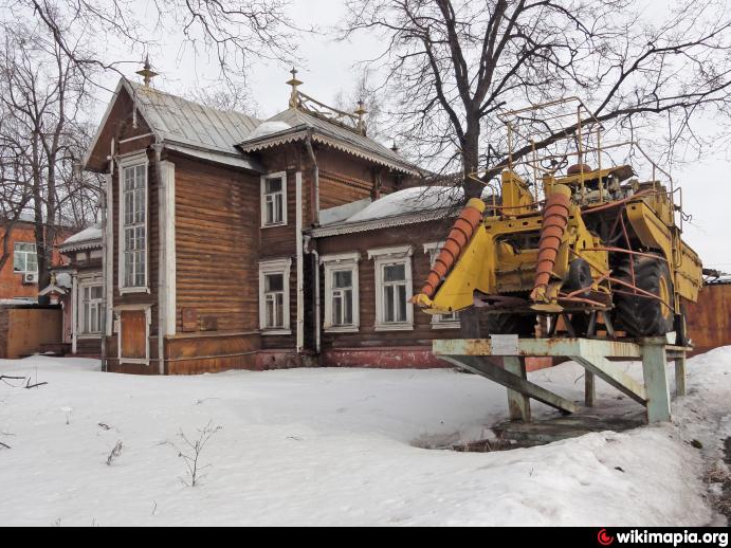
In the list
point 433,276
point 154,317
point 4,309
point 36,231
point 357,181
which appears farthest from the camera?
point 36,231

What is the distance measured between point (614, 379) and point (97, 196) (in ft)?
67.9

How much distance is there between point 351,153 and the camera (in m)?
18.6

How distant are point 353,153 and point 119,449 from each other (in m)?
13.6

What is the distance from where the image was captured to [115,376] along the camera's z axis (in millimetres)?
14430

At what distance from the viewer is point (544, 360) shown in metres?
14.3

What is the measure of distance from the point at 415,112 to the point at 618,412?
8.60 meters

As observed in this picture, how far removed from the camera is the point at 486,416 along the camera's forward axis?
9.12m

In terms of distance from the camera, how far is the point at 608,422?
7.70 metres

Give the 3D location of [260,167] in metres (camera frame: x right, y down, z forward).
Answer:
(-3.17, -3.22, 18.21)

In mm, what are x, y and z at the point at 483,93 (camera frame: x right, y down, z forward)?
(2799, -4262, 14188)

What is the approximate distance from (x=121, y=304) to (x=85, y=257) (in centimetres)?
628

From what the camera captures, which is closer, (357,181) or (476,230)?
(476,230)

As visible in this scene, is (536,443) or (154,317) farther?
(154,317)

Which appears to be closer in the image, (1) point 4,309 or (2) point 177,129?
(2) point 177,129

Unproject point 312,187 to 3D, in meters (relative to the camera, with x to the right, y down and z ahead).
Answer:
(-1.53, -2.49, 17.38)

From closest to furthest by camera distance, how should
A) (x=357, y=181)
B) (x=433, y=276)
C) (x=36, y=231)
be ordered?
(x=433, y=276) < (x=357, y=181) < (x=36, y=231)

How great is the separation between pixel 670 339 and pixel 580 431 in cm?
181

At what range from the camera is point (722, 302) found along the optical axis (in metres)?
14.8

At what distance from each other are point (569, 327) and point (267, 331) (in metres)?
11.9

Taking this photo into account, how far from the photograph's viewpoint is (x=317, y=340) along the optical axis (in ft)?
55.9

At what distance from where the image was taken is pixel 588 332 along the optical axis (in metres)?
7.07

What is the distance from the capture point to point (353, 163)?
757 inches
